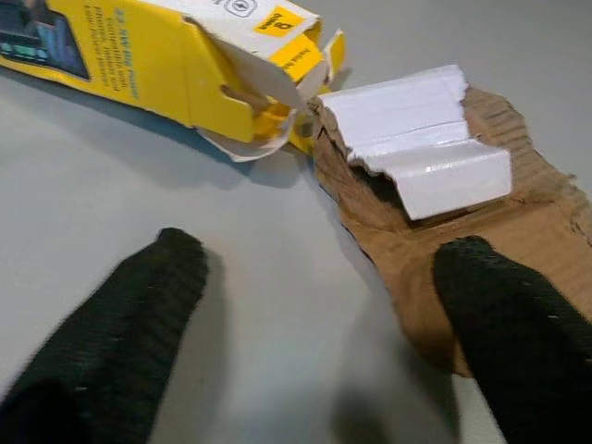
Input: Pixel <347, 336> closer than 0.073 meters to the lens? Reply YES or NO.
Output: NO
Input: Depth of pixel <370, 418> from the viewer?
Output: 0.09 meters
Input: how far is pixel <347, 336> from pixel <216, 69> in real life
Output: 0.08 meters
